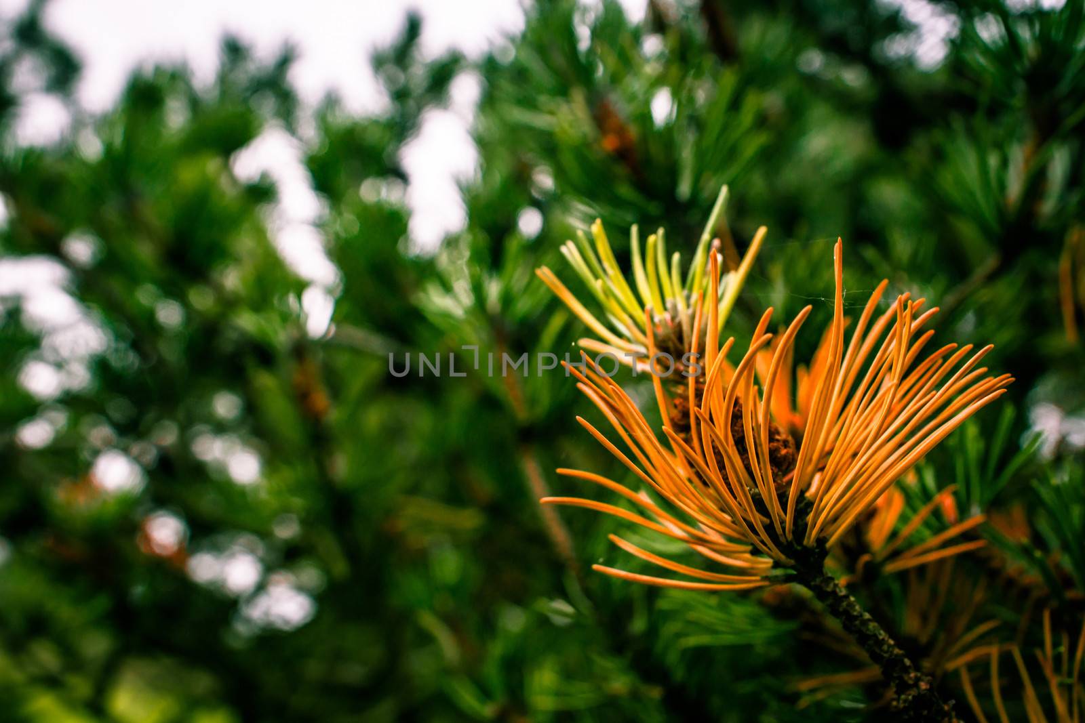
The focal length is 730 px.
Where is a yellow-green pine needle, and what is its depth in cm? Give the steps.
Location: (704, 242)
Edge pixels: (689, 291), (725, 183)
Size in the image = √((725 − 689)² + (291 − 183)²) = 114 px
Physical size ≈ 2.7 cm
Depth = focal length × physical size ÷ size in the image = 730 × 2.7 ÷ 114 = 17.3 cm
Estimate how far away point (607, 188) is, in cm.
24.2
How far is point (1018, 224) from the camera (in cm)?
23.8
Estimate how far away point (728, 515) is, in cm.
15.6
